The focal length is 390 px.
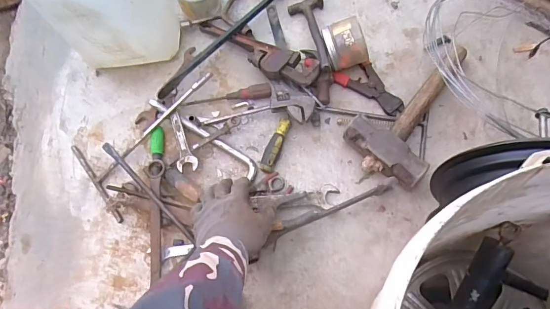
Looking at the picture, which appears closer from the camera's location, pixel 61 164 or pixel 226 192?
pixel 226 192

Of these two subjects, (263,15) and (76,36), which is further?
(263,15)

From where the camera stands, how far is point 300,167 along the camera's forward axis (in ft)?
2.230

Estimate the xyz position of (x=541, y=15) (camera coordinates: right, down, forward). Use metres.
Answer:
(0.492, -0.258, 0.722)

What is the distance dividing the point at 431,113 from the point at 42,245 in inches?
29.37

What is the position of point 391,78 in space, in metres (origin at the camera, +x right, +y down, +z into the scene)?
(0.218, -0.142, 0.733)

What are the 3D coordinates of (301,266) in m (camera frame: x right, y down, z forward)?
(0.043, 0.178, 0.621)

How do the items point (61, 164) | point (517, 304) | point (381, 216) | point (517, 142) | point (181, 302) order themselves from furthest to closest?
point (61, 164), point (381, 216), point (517, 304), point (517, 142), point (181, 302)

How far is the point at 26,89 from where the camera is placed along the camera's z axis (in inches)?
33.22

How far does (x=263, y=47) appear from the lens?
72.0cm

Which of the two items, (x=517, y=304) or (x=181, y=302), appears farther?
(x=517, y=304)

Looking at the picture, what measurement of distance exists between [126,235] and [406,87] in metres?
0.566

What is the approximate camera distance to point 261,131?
27.98 inches

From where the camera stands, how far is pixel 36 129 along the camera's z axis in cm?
80.6

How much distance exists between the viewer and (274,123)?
0.714m

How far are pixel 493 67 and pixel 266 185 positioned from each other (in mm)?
473

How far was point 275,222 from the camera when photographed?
0.607m

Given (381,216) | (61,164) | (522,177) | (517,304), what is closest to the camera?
(522,177)

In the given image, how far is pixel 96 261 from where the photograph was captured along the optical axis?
66.4 cm

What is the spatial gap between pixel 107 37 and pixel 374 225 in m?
0.553

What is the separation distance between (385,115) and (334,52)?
0.470 ft

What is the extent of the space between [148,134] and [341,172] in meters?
0.352

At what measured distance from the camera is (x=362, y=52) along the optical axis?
68.4 centimetres
